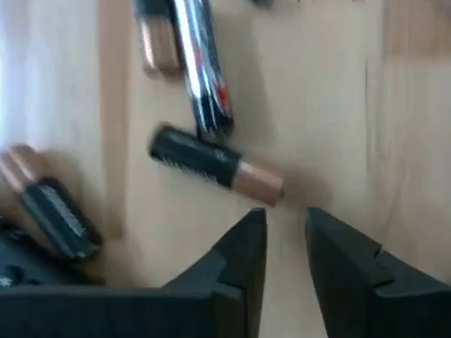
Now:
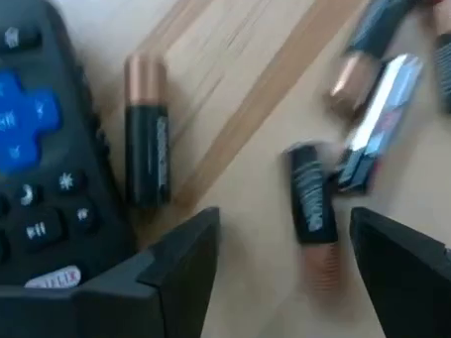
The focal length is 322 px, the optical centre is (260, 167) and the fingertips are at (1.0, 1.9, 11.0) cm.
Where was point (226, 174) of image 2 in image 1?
[130, 189]
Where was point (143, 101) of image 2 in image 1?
[26, 183]
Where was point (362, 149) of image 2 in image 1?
[201, 91]
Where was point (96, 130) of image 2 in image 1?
[7, 232]
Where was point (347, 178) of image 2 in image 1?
[206, 121]
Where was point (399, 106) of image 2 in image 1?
[201, 34]
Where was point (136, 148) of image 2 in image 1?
[47, 222]
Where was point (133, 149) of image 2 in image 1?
[45, 224]
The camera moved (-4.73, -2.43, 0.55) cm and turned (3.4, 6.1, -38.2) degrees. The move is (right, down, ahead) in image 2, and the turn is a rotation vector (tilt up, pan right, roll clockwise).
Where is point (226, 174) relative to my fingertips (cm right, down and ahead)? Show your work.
Match in image 1: (130, 189)
Lens distortion: small
With the camera's turn undone = (130, 189) rotated by (-3.4, -6.1, 38.2) degrees = (100, 108)
Disparity in x = 100 - 226 = -126 px
Pixels from centre = 100 - 260 = -160 px
Depth = (focal length * move right - pixels from centre * move ahead) / disparity = (322 * (-4.73) - (-160) * 0.55) / (-126) = (-1523.06 - (-88)) / (-126) = -1435.06 / (-126) = 11.4 cm
Right of the camera = (x - centre x) * depth / focal length = (226 - 260) * 11.4 / 322 = -1.2 cm
Down from the camera = (y - centre y) * depth / focal length = (174 - 167) * 11.4 / 322 = 0.2 cm
From the fingertips = (right, down, depth) - fingertips = (-1.2, 0.2, 11.4) - (1.0, 1.9, 11.0) = (-2.2, -1.7, 0.4) cm
Is that point where the fingertips would close? maybe
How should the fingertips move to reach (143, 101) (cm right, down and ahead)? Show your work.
Match in image 1: (26, 183)
Lens distortion: small
With the camera's turn undone = (26, 183) rotated by (-3.4, -6.1, 38.2) degrees = (12, 32)
Disparity in x = 12 - 143 = -131 px
Pixels from centre = 12 - 260 = -248 px
Depth = (focal length * move right - pixels from centre * move ahead) / disparity = (322 * (-4.73) - (-248) * 0.55) / (-131) = (-1523.06 - (-136.4)) / (-131) = -1386.66 / (-131) = 10.6 cm
Right of the camera = (x - centre x) * depth / focal length = (143 - 260) * 10.6 / 322 = -3.9 cm
Down from the camera = (y - centre y) * depth / focal length = (101 - 167) * 10.6 / 322 = -2.2 cm
From the fingertips = (right, down, depth) - fingertips = (-3.9, -2.2, 10.6) - (1.0, 1.9, 11.0) = (-4.9, -4.1, -0.4) cm
Is that point where the fingertips would close? no
